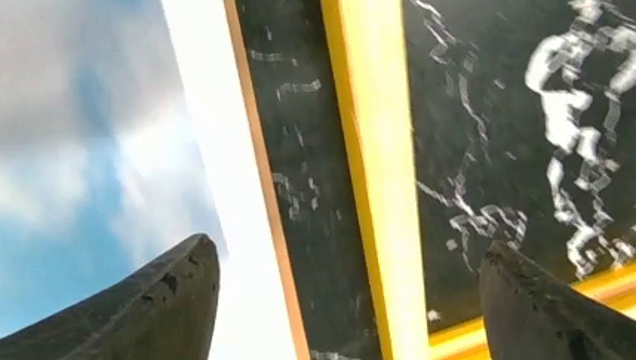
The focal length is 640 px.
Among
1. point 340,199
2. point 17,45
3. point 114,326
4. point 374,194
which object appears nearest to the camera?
point 114,326

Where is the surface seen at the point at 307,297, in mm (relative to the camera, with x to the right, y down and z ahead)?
(-3, 45, 248)

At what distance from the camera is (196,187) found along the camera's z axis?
0.196m

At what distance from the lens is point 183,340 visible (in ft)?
0.397

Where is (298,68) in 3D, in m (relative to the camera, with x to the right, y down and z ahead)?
(-0.005, -0.032, 0.185)

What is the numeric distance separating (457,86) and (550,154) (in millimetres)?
57

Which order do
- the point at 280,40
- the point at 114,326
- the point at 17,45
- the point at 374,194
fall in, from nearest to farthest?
the point at 114,326 < the point at 17,45 < the point at 280,40 < the point at 374,194

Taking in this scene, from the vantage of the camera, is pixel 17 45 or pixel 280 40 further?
pixel 280 40

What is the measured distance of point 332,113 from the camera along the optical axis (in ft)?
0.651

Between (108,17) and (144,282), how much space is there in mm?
75

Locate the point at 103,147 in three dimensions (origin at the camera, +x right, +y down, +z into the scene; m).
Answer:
(-0.058, -0.009, 0.179)

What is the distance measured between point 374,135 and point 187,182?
0.057 meters

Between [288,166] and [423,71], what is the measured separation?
0.052m

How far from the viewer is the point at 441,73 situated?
200mm

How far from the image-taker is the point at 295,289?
0.798 feet

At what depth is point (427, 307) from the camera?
0.275 m

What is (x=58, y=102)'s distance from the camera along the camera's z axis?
16.7cm

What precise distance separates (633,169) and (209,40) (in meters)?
0.184

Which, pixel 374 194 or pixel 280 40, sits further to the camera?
pixel 374 194

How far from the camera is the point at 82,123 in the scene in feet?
0.566

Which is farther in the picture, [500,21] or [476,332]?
[476,332]

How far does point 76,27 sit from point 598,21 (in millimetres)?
158

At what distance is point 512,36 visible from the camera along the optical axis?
19.8 centimetres
